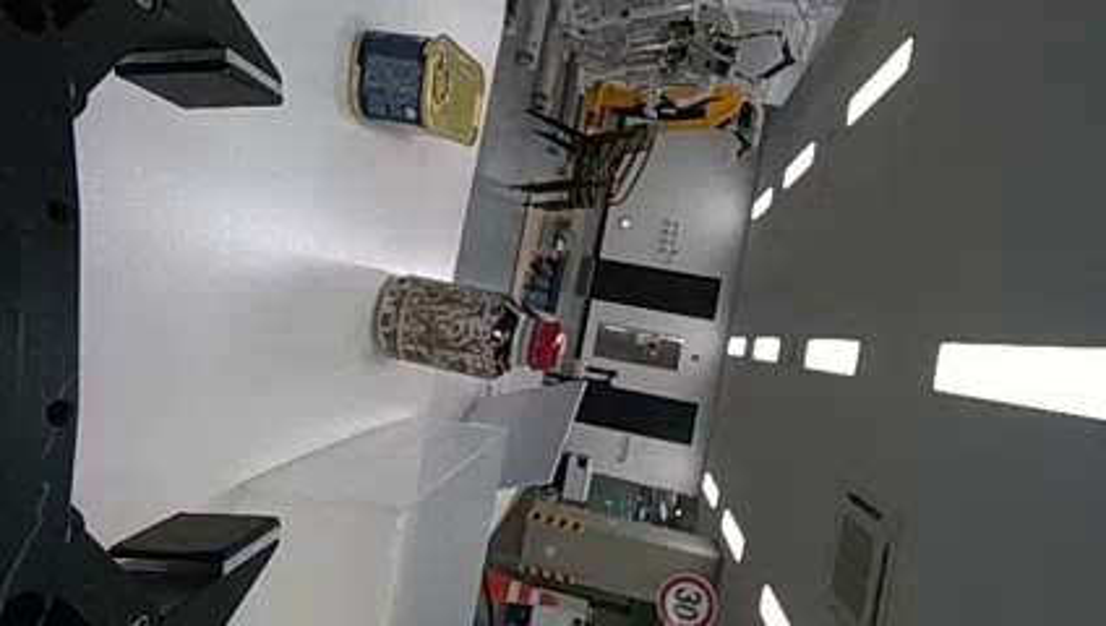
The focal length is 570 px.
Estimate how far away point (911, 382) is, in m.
3.477
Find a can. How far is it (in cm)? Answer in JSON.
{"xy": [421, 84], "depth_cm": 31.5}
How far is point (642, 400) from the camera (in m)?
10.217
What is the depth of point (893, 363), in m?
3.788
